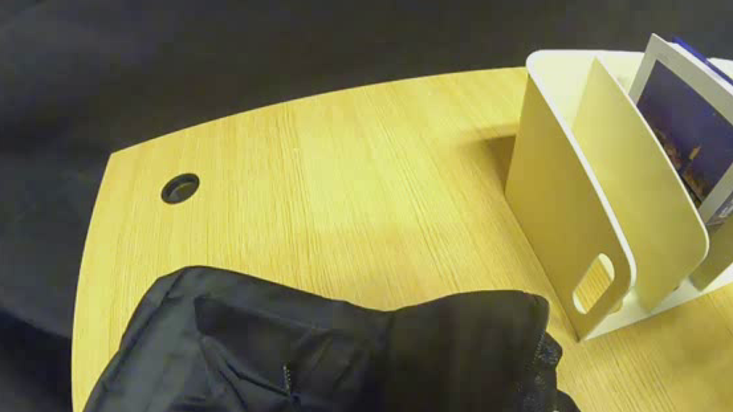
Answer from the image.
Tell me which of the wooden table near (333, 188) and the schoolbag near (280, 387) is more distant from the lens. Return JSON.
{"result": "wooden table"}

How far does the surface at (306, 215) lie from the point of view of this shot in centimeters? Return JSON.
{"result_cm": 50.3}

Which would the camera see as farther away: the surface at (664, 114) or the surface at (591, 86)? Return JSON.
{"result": "surface at (591, 86)"}

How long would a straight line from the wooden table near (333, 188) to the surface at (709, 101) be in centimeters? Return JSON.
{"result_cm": 42.6}

